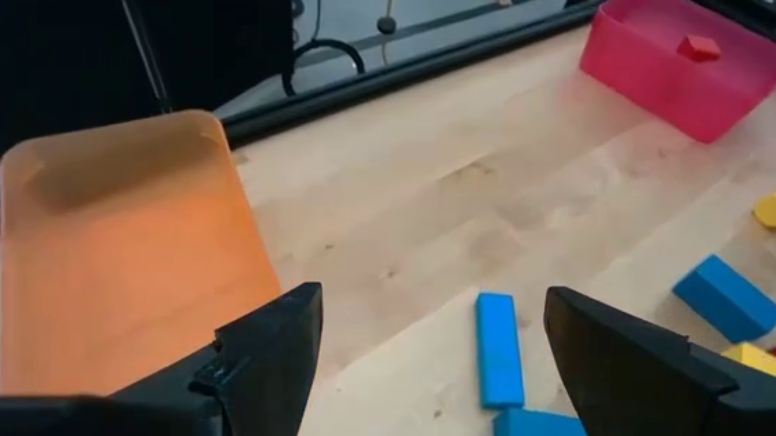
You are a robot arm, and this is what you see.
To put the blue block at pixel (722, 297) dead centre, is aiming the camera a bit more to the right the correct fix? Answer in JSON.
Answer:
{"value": "yes"}
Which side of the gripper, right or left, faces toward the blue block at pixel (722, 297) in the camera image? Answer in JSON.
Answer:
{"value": "right"}
